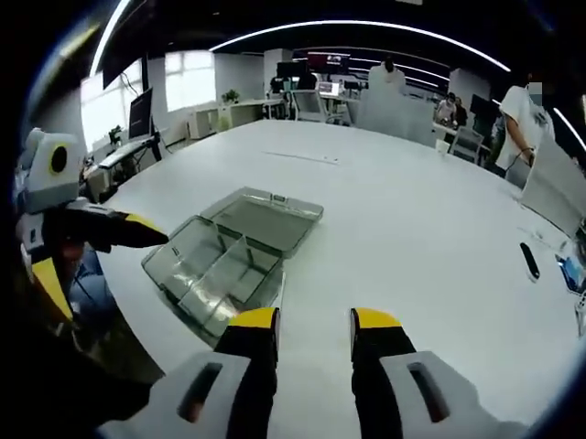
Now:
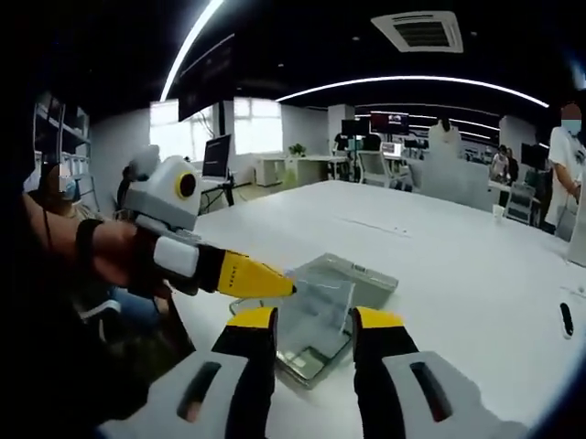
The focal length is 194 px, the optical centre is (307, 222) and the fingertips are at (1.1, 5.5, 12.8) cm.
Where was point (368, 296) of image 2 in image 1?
[288, 227]
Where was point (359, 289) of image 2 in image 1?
[278, 221]
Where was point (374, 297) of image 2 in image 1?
[296, 228]
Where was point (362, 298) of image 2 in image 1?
[281, 230]
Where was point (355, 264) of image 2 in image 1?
[274, 195]
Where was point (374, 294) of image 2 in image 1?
[296, 225]
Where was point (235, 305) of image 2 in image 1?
[147, 262]
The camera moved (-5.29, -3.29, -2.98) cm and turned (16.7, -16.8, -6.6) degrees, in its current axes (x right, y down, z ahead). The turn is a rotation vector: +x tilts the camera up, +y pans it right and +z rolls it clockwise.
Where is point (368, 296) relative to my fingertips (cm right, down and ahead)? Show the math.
In image 1: (288, 227)
Lens distortion: too large to triangulate
Depth ≈ 29.5 cm
Right of the camera ≈ 10.2 cm
Down from the camera ≈ 12.4 cm
Offset = (right, down, depth) − fingertips = (10.2, 12.4, 29.5) − (1.1, 5.5, 12.8) = (9.1, 6.9, 16.7) cm
Would the fingertips close on that exact spot? no
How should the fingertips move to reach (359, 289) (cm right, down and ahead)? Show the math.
In image 1: (278, 221)
Lens distortion: too large to triangulate
Depth ≈ 31.7 cm
Right of the camera ≈ 9.1 cm
Down from the camera ≈ 11.7 cm
Offset = (right, down, depth) − fingertips = (9.1, 11.7, 31.7) − (1.1, 5.5, 12.8) = (8.0, 6.2, 18.9) cm
Would the fingertips close on that exact spot? no
